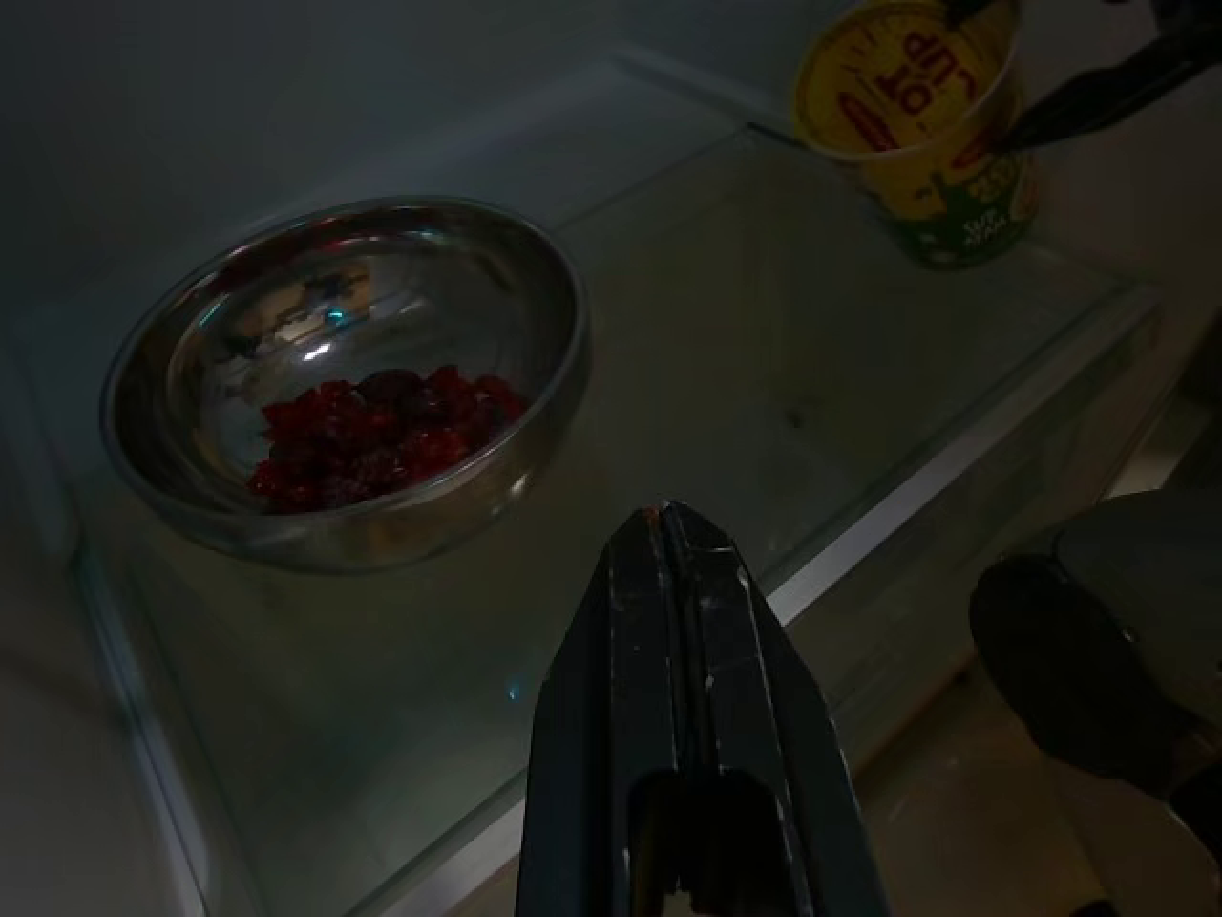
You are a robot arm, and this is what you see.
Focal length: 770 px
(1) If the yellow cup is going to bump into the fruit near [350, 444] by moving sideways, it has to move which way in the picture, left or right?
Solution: left
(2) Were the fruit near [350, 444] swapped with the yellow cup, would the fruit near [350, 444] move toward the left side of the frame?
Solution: no
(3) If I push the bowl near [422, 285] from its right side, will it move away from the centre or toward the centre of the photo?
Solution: away from the centre
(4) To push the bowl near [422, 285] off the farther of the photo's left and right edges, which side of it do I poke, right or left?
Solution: left
